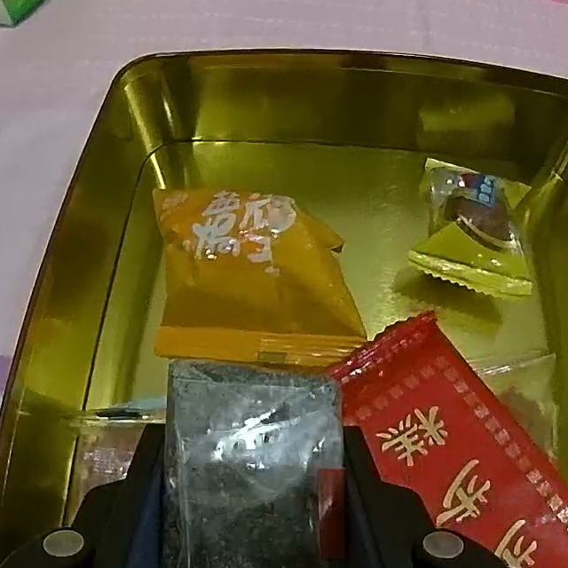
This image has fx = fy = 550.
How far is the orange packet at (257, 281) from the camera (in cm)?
16.6
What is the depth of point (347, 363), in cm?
14.4
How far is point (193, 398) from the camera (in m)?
0.11
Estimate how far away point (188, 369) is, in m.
0.11
